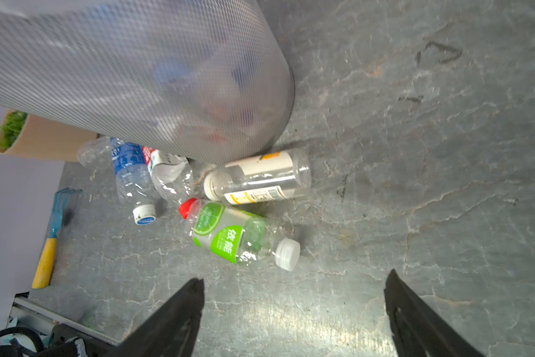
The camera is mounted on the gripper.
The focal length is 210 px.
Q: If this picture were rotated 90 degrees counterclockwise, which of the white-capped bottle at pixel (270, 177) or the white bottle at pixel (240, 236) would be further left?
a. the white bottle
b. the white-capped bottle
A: b
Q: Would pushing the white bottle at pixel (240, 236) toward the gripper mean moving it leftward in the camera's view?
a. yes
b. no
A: b
